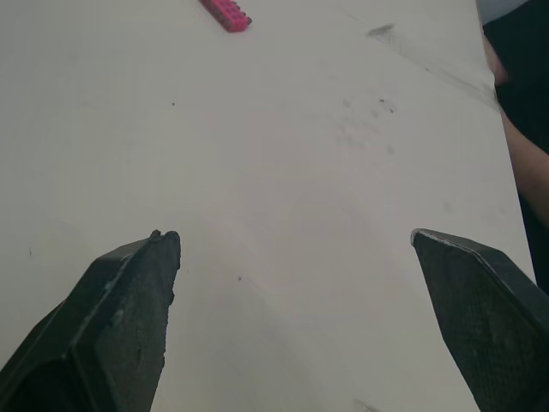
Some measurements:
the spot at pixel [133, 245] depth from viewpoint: 0.082 m
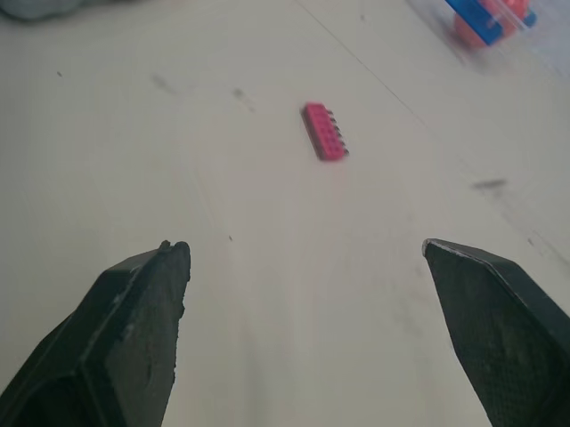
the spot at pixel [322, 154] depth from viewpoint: 0.234 m
